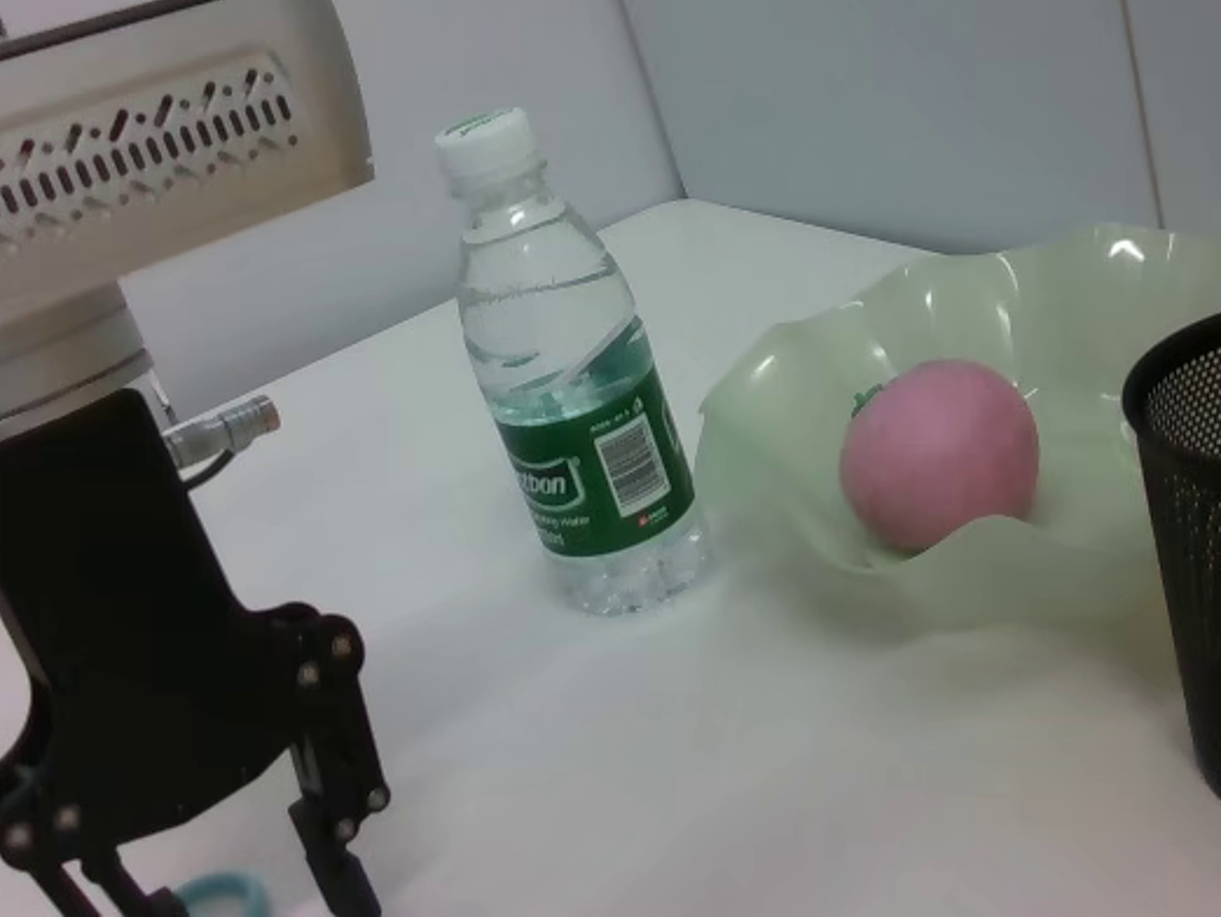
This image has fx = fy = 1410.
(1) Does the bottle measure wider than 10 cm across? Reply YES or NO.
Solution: NO
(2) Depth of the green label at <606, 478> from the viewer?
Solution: About 47.4 cm
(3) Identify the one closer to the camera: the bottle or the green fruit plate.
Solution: The bottle
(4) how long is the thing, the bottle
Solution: About 17.9 cm
